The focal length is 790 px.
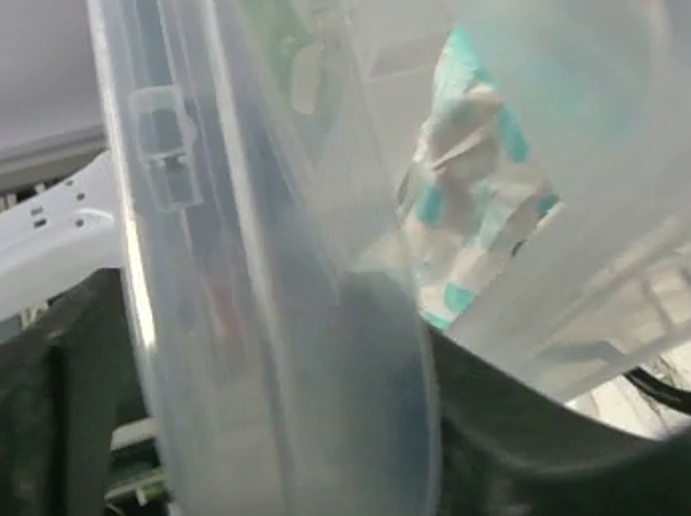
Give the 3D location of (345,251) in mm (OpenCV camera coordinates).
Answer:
(0, -1, 88)

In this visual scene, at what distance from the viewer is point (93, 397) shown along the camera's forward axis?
11.2cm

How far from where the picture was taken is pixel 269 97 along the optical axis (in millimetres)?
89

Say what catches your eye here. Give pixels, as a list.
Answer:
- clear lid (227, 201)

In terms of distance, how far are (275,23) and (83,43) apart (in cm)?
69.8

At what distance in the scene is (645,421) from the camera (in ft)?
1.100

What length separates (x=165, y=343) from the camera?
8.3 centimetres

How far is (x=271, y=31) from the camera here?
0.297ft

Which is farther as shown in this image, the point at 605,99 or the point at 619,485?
the point at 605,99

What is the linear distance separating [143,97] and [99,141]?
751 millimetres

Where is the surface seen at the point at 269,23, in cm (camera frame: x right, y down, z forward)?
(-0.9, -2.8, 9.1)

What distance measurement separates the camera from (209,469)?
8.3 centimetres

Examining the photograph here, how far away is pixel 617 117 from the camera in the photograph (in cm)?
9.7

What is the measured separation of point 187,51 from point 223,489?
0.157 feet

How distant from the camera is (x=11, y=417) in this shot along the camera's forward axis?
0.079 m

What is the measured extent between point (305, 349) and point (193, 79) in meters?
0.033

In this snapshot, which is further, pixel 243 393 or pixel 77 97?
pixel 77 97
